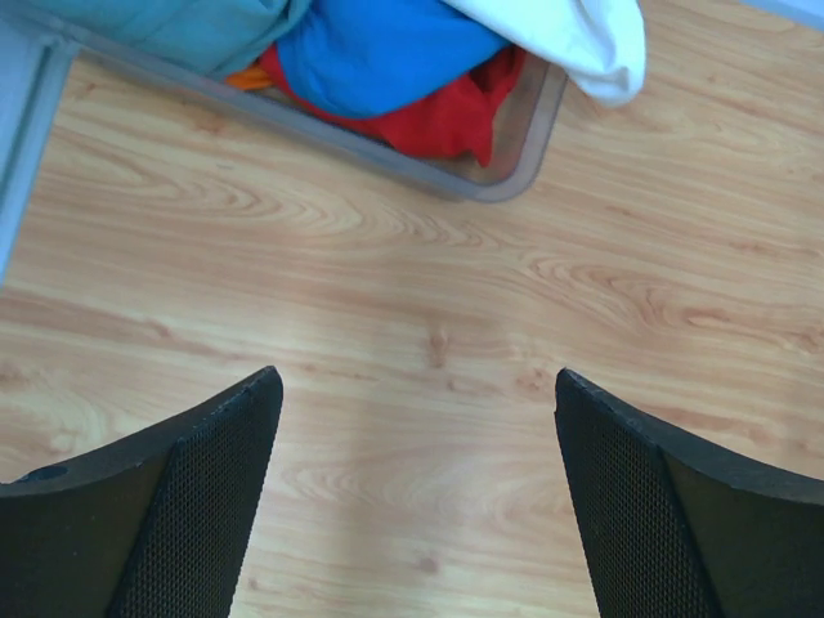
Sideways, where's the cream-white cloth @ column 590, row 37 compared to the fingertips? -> 11.6 cm right
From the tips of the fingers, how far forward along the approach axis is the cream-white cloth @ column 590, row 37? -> 28.3 cm
